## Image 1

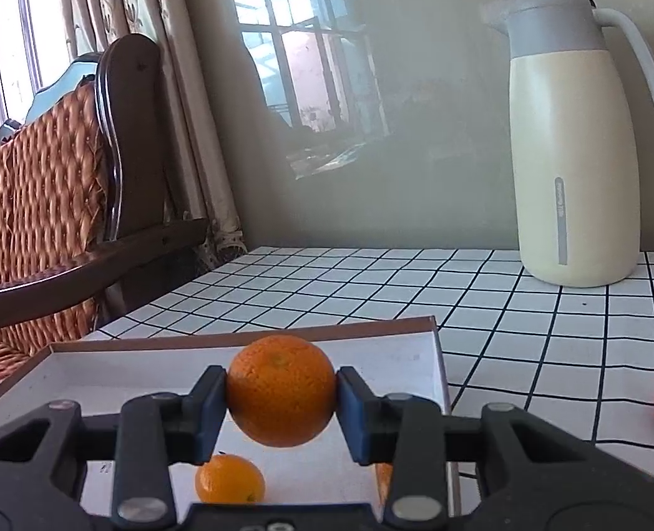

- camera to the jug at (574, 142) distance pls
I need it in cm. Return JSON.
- {"answer_cm": 35.8}
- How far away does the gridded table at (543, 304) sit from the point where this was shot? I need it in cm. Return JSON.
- {"answer_cm": 38.4}
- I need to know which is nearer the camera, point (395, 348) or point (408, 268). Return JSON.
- {"answer": "point (395, 348)"}
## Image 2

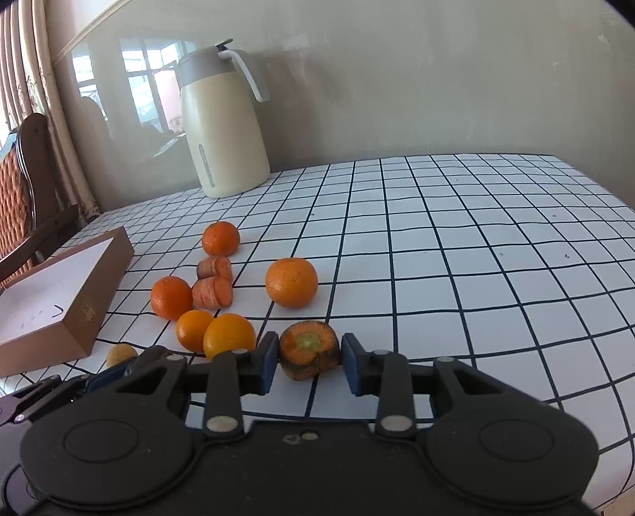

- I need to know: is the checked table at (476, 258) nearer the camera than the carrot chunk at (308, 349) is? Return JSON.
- {"answer": false}
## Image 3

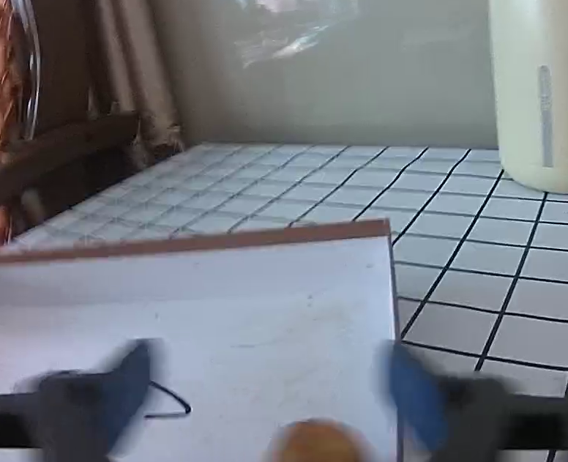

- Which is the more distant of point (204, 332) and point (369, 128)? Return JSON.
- {"answer": "point (369, 128)"}
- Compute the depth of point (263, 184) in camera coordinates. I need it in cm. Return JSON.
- {"answer_cm": 55.0}
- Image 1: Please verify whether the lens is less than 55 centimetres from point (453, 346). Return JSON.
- {"answer": true}
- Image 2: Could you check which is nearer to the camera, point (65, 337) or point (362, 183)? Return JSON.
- {"answer": "point (65, 337)"}
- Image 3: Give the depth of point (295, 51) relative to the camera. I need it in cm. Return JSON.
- {"answer_cm": 64.6}
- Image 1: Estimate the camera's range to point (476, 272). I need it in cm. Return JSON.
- {"answer_cm": 48.2}
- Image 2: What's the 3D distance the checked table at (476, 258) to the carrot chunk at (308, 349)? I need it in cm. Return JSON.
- {"answer_cm": 17.6}
